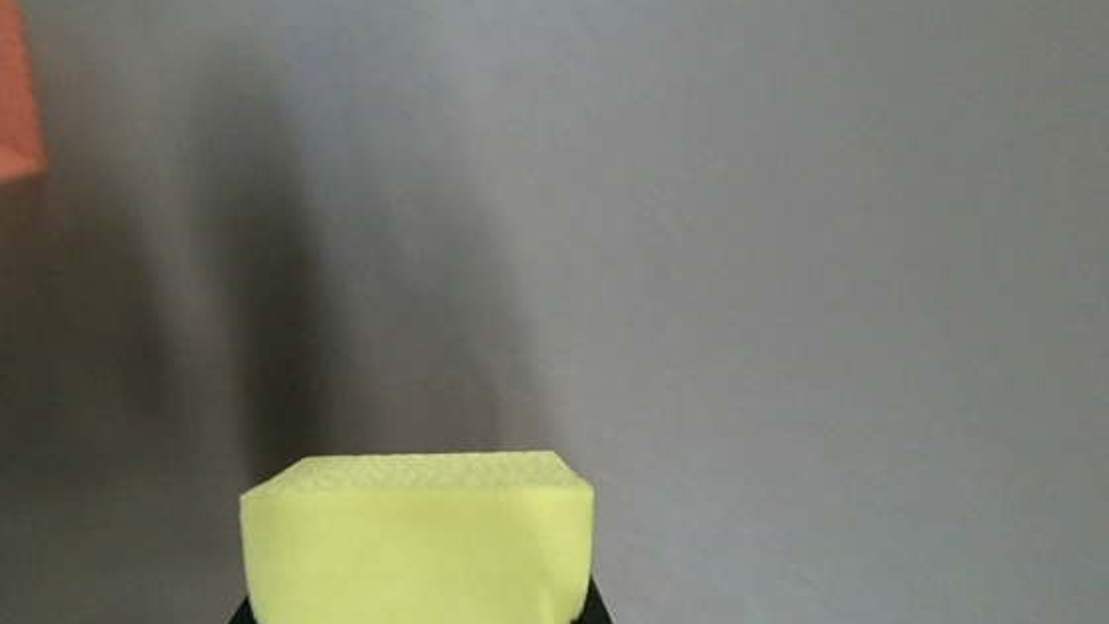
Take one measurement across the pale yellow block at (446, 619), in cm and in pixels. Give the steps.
Real size ~ 5.4 cm
Edge pixels: (256, 619), (573, 619)
Apparent size = 573 - 256 = 317 px
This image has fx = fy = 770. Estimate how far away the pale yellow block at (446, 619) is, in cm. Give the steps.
Depth = focal length * real size / apparent size = 770 * 5.4 / 317 = 13.1 cm
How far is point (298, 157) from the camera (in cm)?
24.4
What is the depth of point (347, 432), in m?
0.23
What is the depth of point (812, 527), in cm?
22.3
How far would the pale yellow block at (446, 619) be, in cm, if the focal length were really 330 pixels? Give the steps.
Depth = focal length * real size / apparent size = 330 * 5.4 / 317 = 5.6 cm
